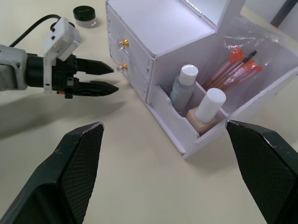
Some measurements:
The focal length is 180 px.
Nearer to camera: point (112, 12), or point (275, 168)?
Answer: Point (275, 168) sits closer.
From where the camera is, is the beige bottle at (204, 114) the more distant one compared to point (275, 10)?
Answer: No.
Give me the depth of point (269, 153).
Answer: Roughly 68 millimeters.
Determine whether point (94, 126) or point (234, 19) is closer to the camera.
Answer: It's point (94, 126).
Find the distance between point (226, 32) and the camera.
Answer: 285 millimeters from the camera.
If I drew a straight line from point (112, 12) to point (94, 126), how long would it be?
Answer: My estimate is 266 millimeters.
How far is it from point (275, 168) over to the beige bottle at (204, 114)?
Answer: 176 millimeters
